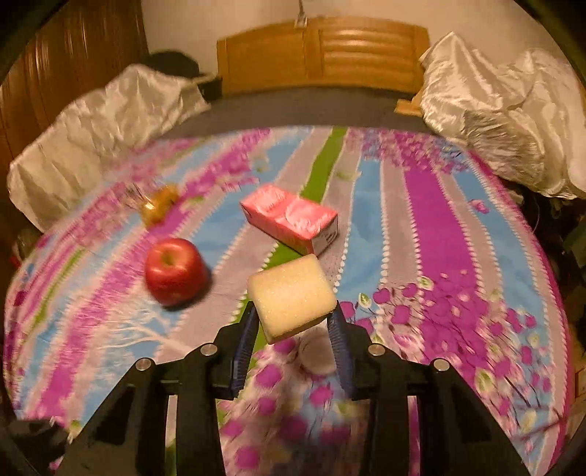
Q: Is the red apple at (x=174, y=271) closest to the left or right edge of the photo?
A: left
Q: From the point of view of a person staring straight into this camera, is the red apple at (x=174, y=271) toward their right or left?
A: right
Q: If this photo were flipped top to bottom, which half would the crinkled yellow wrapper at (x=159, y=205) appear in, right or left?
A: left
Q: If the pale yellow sponge block at (x=290, y=297) and the crinkled yellow wrapper at (x=159, y=205) traded places, would the pale yellow sponge block at (x=290, y=297) end up to the left or right of the crinkled yellow wrapper at (x=159, y=205)?
A: left
Q: To focus on the crinkled yellow wrapper at (x=159, y=205) instead of the red apple at (x=174, y=271), should a photographer set the lens farther or nearer?
A: farther
